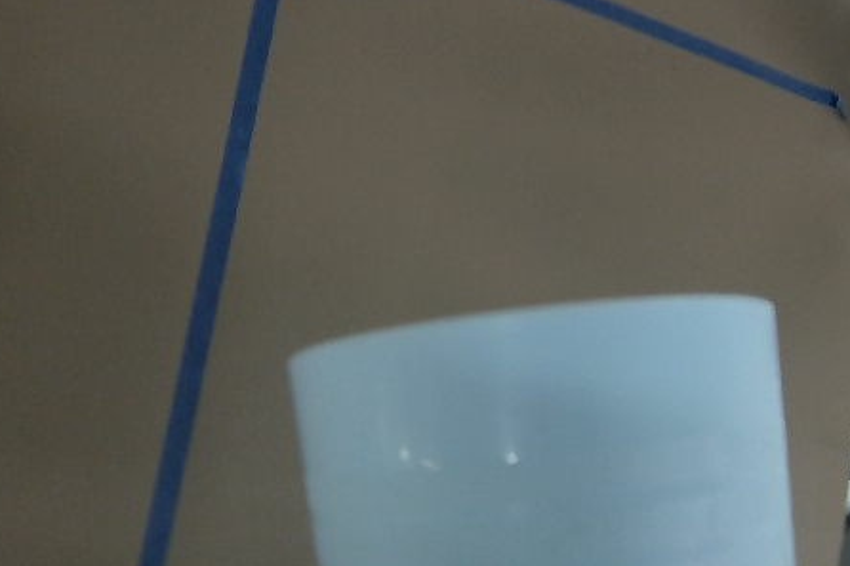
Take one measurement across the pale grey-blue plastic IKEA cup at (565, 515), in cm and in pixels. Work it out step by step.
Actual size ≈ 7.1 cm
Edge pixels: (315, 534), (787, 499)
Size in pixels = √((787 - 315)² + (534 - 499)²) = 473 px
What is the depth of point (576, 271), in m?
0.440
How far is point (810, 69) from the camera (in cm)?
52.7
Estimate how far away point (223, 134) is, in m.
0.355
